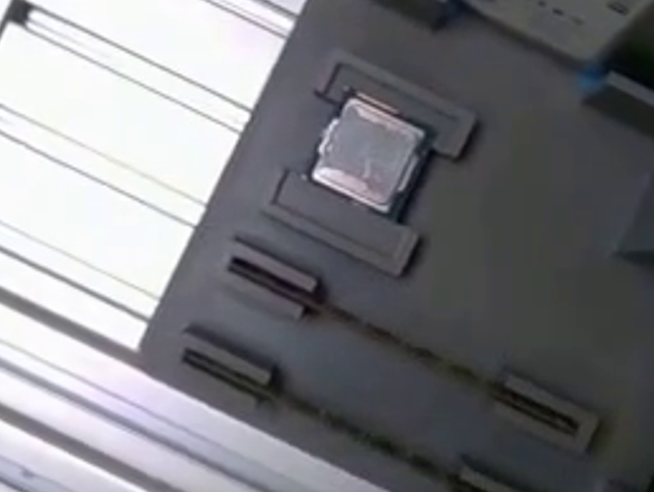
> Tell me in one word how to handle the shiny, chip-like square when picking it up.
Gently
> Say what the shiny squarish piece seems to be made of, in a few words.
Silvery metal
> Taking 20 cm as the threshold, is the point @ (551, 280) beyond it from the camera? Answer in JSON.
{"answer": true}
> Roughly how far is the spot at (366, 79) from the spot at (135, 369) in the actual scene, in centimeters? Answer in JSON.
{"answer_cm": 13.7}
> Length of the straight line joining the spot at (178, 19) and the point @ (551, 280), in centimeters? Answer in JSON.
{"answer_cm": 16.9}
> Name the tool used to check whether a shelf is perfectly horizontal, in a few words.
A spirit level
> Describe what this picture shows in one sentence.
A shiny, squarish chip-like piece sits between two raised brackets on a dark grey board with long slots, beside a bright white ridged surface.
